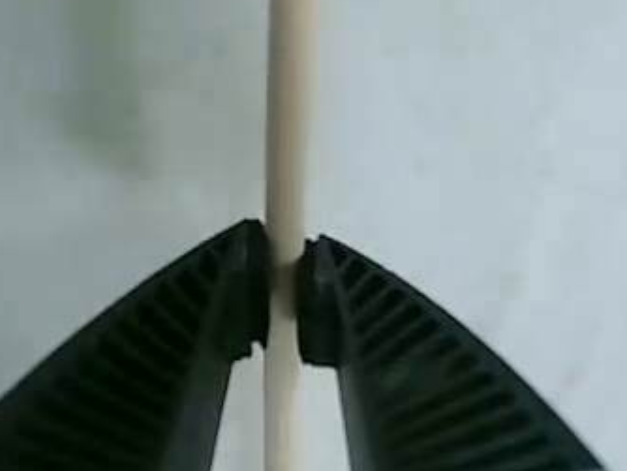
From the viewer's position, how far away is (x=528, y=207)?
0.520 feet

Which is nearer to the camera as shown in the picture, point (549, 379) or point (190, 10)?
point (190, 10)

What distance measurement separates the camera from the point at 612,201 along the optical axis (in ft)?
0.529

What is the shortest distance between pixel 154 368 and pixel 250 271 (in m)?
0.027

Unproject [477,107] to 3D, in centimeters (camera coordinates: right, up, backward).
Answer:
(3.0, 2.3, -15.1)

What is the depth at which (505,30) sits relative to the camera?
0.482 feet

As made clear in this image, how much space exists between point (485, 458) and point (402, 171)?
6.9 cm

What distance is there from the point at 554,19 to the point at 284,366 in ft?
0.254

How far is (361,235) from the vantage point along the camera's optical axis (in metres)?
0.154

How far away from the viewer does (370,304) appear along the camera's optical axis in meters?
0.114

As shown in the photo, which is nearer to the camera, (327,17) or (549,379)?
(327,17)

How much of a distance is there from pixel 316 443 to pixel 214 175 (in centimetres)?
6.0

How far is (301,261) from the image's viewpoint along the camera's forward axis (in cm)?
13.5

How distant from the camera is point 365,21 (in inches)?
5.57

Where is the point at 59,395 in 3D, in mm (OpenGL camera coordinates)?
(-29, -18, -99)

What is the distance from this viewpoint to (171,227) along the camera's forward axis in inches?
5.80

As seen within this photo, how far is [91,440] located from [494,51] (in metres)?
0.095

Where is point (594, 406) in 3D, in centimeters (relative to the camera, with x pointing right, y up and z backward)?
(5.7, -3.4, -17.5)

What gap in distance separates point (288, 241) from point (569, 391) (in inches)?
2.91

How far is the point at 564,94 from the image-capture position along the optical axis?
153mm
